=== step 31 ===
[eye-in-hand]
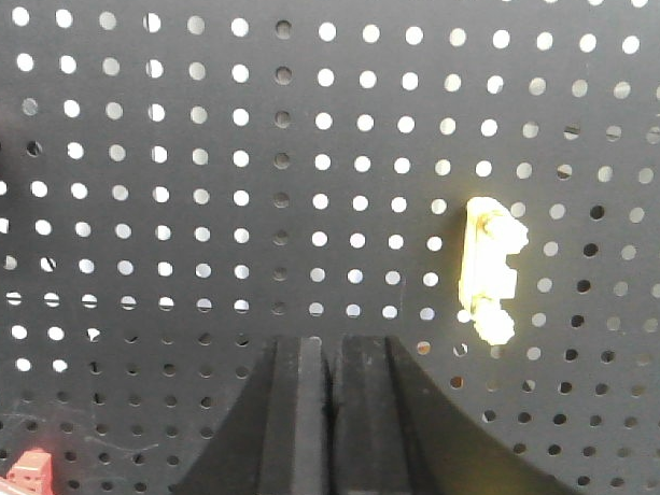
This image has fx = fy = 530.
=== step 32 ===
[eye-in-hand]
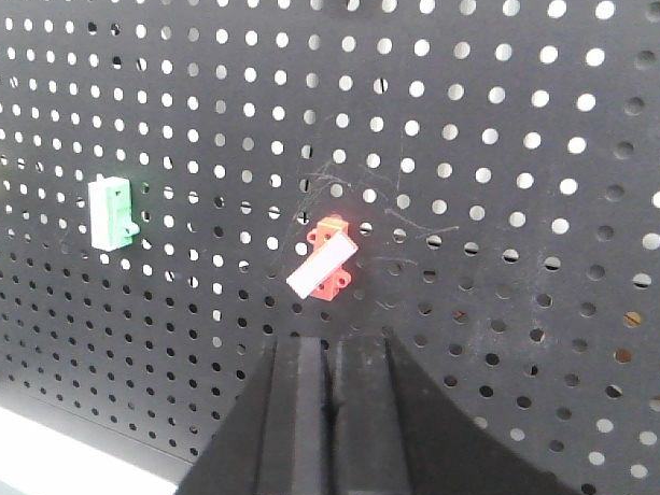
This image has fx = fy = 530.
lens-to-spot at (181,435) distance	0.343 m
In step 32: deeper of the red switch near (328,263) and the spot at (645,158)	The red switch near (328,263)
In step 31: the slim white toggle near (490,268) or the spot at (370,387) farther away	The slim white toggle near (490,268)
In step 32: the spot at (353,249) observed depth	0.245 m
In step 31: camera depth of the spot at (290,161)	0.214 m
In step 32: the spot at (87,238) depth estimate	0.328 m
